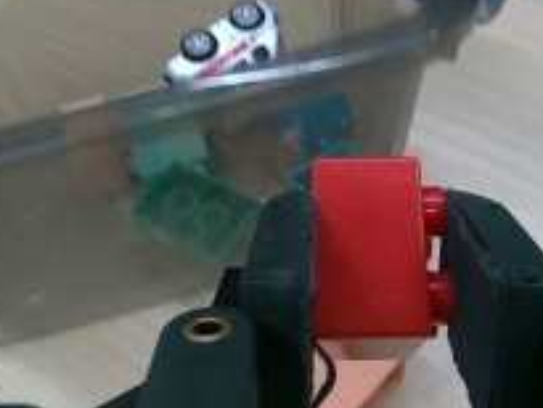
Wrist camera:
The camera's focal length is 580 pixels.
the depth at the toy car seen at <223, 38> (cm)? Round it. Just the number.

27

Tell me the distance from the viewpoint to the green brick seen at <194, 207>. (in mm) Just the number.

188

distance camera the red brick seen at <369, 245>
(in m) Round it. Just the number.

0.09

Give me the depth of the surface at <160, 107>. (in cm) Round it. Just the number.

14

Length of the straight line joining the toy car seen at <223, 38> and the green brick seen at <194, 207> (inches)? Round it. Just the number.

4

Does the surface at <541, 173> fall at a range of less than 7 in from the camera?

No.

